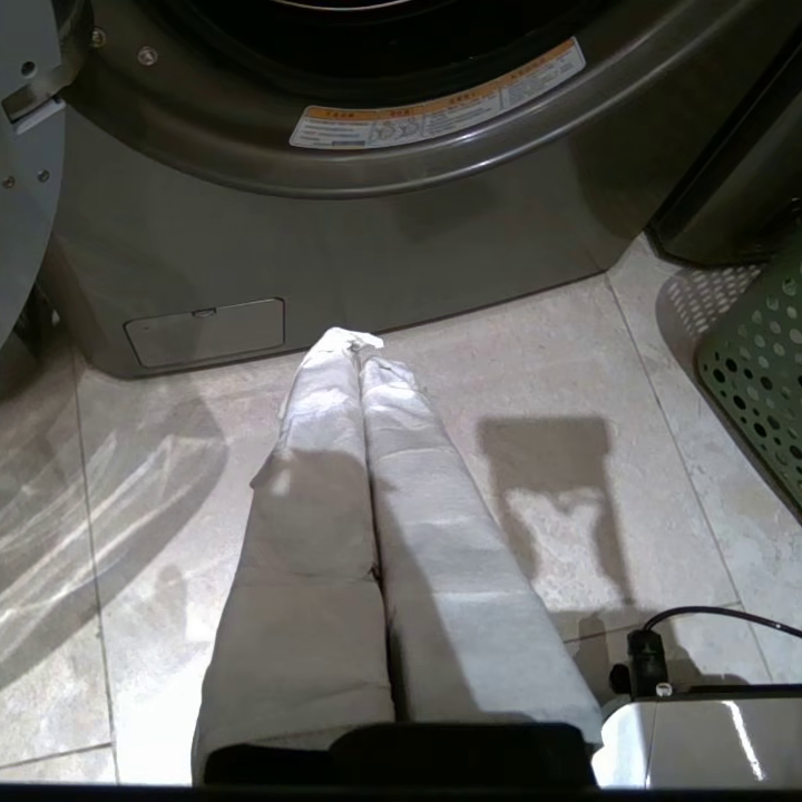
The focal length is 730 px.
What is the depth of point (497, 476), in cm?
79.8
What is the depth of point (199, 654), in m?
0.727
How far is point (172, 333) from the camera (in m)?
0.738
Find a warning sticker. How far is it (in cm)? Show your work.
Location: (336, 129)
Edge pixels: (290, 143), (584, 67)
Size in pixels = sqrt((584 - 290)^2 + (143 - 67)^2) = 304 px
Actual size ≈ 23.8 cm
Depth = focal length * actual size / size in pixels = 730 * 23.8 / 304 = 57.2 cm
